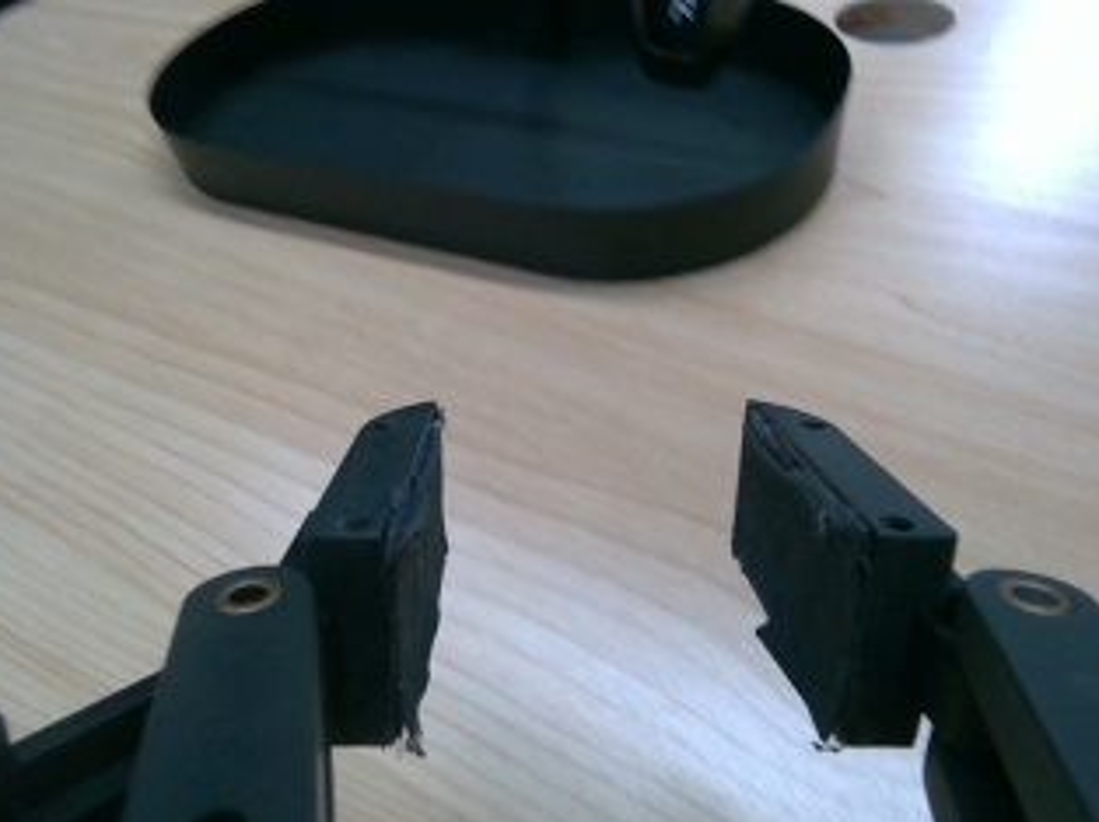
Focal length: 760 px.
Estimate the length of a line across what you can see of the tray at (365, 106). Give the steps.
Real size: about 25.0 cm
Edges: (169, 139), (838, 139)
Size in the image = 838 - 169 = 669 px
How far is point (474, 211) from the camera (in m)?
0.249
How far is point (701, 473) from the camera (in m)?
0.199
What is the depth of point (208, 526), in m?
0.211
